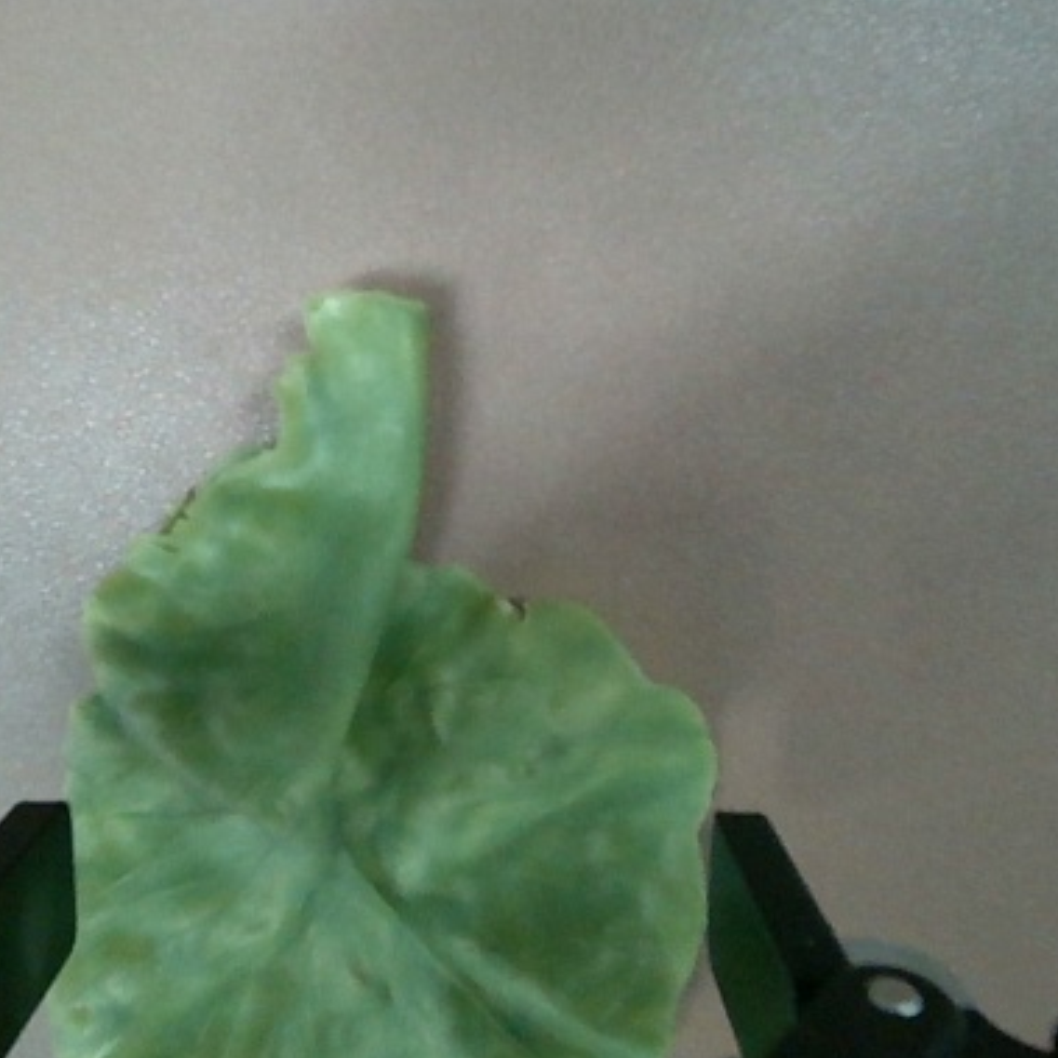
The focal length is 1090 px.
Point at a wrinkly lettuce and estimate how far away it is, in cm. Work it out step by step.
Pixel: (386, 799)
Edge pixels: (95, 694), (705, 733)
Apparent span = √((705 − 95)² + (733 − 694)²) = 611 px
True span ≈ 9.0 cm
Distance = focal length × true span ÷ apparent span = 1090 × 9.0 ÷ 611 = 16.1 cm
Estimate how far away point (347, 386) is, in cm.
14.8
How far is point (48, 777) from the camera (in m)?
0.173
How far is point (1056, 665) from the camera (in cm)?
16.2
